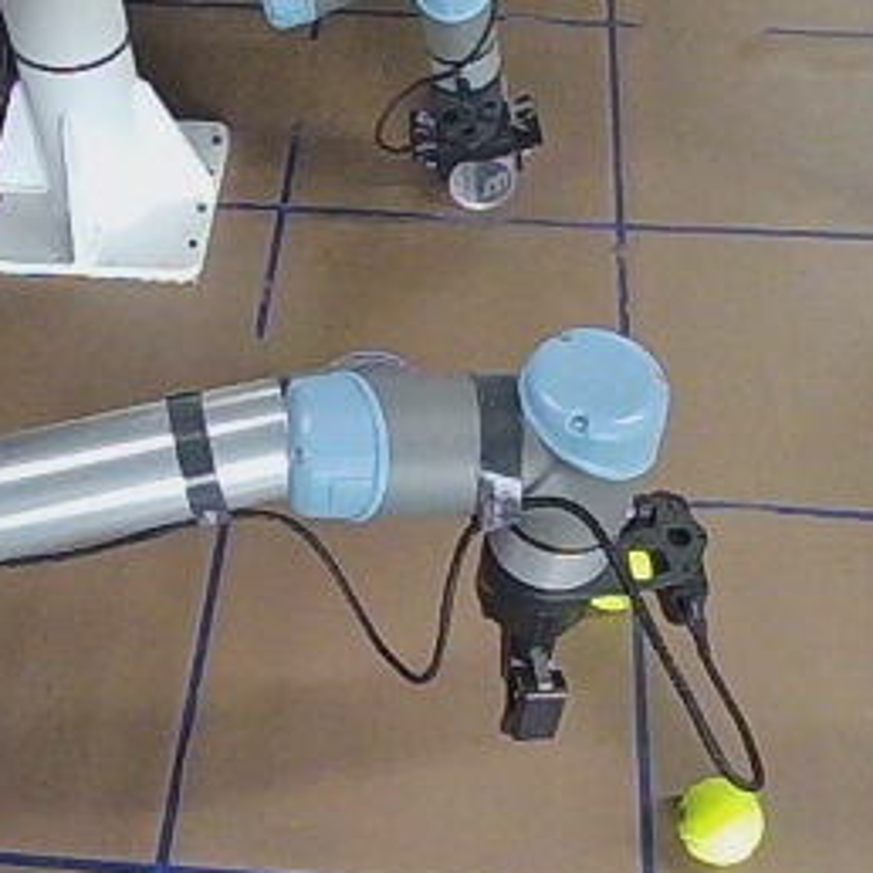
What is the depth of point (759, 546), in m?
1.206
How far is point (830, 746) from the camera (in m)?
1.085
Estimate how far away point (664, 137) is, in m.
1.557
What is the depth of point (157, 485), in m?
0.740
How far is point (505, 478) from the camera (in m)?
0.633
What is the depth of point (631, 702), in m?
1.111
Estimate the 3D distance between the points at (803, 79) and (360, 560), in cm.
93.8
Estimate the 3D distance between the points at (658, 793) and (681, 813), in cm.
3.6
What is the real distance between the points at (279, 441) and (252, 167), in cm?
87.7
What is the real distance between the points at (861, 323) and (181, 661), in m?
0.821
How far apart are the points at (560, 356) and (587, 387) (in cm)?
2.2
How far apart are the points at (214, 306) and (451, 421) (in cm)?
81.7
